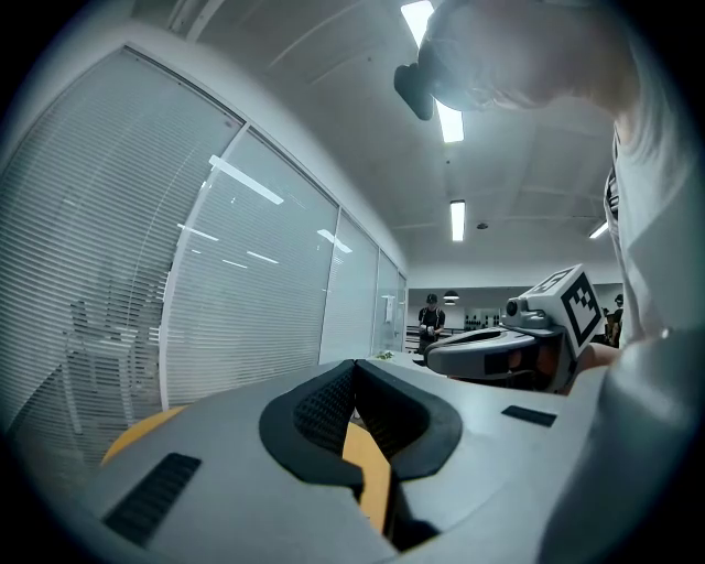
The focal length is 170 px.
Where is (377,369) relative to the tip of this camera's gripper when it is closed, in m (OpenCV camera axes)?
(0.008, 0.000, -0.016)

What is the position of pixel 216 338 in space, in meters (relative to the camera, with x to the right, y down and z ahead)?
(-0.719, 0.304, 0.720)

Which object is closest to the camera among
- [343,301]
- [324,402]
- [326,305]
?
[324,402]

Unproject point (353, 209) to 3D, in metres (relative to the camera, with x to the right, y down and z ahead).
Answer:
(0.022, -0.918, 2.013)

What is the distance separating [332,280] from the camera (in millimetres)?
1633

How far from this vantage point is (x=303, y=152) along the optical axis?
1.280 metres

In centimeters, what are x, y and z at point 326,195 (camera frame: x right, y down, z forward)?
(-25.2, -88.3, 157.4)

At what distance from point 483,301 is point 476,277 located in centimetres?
125.0

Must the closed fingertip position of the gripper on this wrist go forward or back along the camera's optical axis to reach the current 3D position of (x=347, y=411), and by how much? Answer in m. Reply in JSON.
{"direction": "back", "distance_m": 0.023}

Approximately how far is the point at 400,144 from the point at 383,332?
3.019 meters

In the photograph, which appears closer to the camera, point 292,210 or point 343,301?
point 292,210

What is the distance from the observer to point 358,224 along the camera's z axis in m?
2.101

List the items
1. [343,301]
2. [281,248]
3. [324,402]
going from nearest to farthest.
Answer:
[324,402], [281,248], [343,301]

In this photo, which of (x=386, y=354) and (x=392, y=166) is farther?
(x=392, y=166)

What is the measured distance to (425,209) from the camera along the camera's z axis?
10.752 ft

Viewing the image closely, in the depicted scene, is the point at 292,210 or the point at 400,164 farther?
the point at 400,164

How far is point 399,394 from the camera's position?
0.064 m

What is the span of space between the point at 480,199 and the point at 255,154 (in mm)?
3908

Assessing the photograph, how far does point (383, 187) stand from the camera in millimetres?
2868

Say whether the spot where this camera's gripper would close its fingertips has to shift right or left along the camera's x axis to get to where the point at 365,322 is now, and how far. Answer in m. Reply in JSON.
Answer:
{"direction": "right", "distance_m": 0.178}

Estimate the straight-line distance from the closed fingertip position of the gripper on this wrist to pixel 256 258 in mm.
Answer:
1064

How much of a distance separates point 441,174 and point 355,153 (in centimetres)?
154.8

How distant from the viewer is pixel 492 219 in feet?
10.318

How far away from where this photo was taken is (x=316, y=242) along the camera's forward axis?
1.458 m

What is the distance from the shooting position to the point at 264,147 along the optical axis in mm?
952

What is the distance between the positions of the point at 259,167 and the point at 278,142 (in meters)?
0.327

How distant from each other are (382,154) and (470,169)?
5.167 ft
